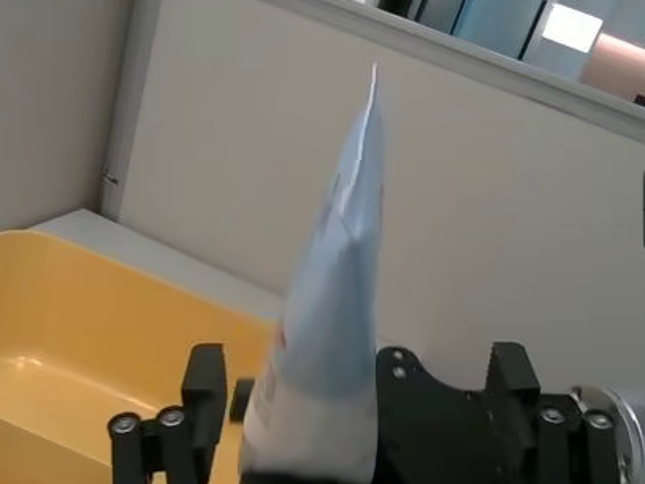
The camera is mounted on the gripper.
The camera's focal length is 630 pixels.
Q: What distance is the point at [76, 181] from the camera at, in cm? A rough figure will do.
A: 79 cm.
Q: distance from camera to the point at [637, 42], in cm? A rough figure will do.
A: 322 cm.
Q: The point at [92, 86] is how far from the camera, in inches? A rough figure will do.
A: 29 in.
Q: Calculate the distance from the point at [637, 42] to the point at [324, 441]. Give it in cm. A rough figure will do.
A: 363 cm.
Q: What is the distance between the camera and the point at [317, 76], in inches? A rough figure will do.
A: 27 in.
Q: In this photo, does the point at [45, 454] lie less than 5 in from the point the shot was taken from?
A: No.
